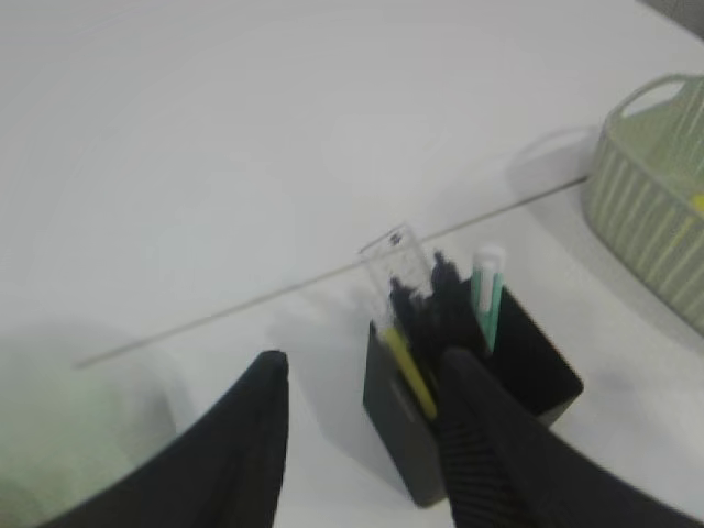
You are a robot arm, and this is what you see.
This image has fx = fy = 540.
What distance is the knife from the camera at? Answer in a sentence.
Relative to the camera, the knife sits at a depth of 9.9 inches.
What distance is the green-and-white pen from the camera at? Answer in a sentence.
Relative to the camera, the green-and-white pen sits at a depth of 10.5 inches.
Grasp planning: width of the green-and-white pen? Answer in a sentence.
For the green-and-white pen, the width is 0.6 inches.
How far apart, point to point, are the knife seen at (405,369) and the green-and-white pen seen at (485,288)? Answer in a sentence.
The actual distance between the knife and the green-and-white pen is close to 2.2 inches.
